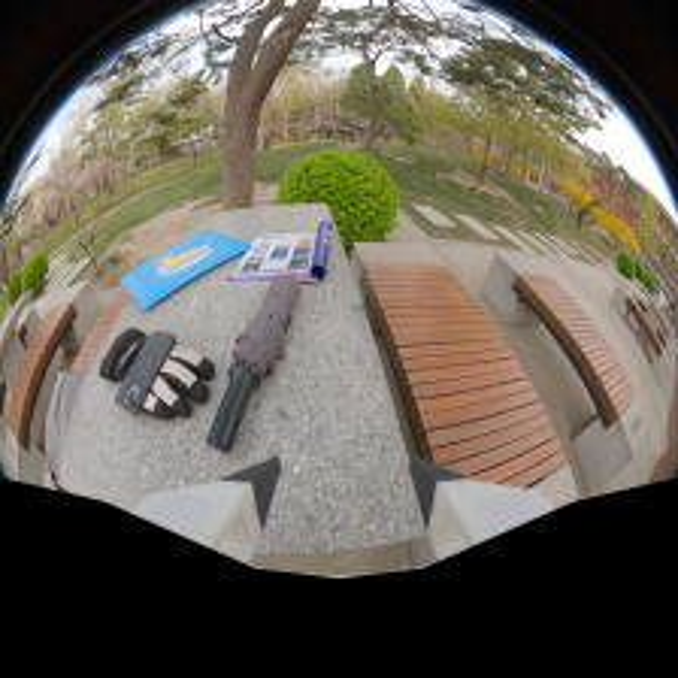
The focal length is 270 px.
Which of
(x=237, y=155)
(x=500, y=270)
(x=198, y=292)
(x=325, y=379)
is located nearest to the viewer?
(x=325, y=379)

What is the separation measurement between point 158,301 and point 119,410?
0.290m

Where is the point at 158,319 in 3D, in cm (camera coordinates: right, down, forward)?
(-37.3, -4.5, 45.4)

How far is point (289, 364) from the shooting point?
0.386m

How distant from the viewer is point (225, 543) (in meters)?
0.061

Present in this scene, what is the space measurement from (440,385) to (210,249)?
781 millimetres

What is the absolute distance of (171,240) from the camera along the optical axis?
2330mm

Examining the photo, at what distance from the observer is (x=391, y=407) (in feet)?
1.120

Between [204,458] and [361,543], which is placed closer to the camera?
[361,543]

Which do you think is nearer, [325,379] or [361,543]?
[361,543]

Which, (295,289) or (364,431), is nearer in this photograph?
(364,431)

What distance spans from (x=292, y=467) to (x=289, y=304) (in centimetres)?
26.0

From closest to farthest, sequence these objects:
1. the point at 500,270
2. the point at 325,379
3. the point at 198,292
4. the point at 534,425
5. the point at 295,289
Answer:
the point at 325,379 → the point at 295,289 → the point at 198,292 → the point at 534,425 → the point at 500,270

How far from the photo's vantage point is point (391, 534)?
0.712 ft

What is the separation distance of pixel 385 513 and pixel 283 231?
0.787 m

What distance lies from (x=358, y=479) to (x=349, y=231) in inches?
72.34

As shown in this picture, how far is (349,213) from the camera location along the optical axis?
1.743m

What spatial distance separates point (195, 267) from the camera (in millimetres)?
556

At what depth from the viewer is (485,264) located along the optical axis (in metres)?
2.348

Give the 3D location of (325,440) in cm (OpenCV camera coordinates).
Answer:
(-1.6, 11.9, 30.1)

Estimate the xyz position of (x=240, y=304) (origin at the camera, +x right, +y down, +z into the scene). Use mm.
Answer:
(-193, -72, 491)

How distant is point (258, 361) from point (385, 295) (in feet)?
2.884

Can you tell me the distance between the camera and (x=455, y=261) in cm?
229.4
